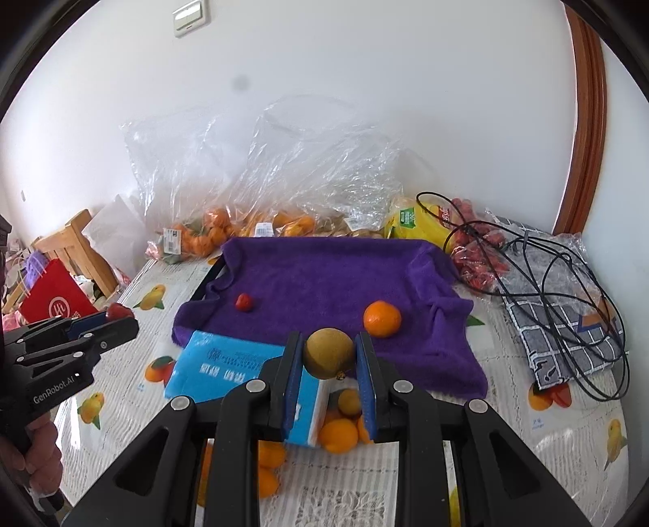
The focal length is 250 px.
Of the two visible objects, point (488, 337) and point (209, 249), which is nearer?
point (488, 337)

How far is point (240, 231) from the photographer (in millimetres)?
463

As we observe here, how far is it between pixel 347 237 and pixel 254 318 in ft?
0.615

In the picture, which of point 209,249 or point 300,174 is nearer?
point 300,174

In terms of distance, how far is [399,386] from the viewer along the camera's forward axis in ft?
0.239

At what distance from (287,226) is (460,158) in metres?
0.347

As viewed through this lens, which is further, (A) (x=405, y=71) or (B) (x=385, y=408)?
(A) (x=405, y=71)

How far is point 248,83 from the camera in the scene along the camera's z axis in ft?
1.143

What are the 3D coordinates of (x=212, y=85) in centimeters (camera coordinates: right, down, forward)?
(-22.9, -37.4, 34.8)

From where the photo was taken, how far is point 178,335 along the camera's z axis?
281 millimetres

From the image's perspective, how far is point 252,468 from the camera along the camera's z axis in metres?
0.043

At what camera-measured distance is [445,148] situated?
38.4 centimetres

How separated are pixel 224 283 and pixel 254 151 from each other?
0.214m

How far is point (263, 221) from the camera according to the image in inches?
16.79

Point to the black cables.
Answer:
(543, 294)

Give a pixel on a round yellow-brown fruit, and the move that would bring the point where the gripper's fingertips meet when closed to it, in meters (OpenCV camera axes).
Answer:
[328, 352], offset (-0.001, -0.003, -0.024)

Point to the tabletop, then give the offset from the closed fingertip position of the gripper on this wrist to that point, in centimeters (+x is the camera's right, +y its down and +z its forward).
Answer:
[507,360], offset (21.4, 6.7, 10.3)

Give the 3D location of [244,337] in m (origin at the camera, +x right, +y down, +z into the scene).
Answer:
(-0.107, 0.081, 0.302)

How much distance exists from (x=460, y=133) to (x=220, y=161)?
0.462 m

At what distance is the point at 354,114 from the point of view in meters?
0.364
